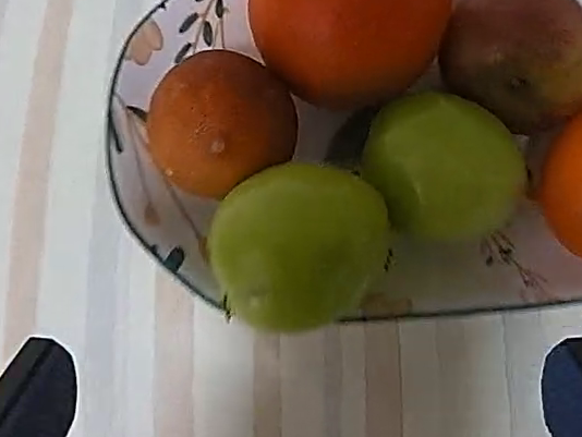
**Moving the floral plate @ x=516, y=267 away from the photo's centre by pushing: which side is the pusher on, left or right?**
Left

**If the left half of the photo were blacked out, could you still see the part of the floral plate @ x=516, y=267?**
Yes

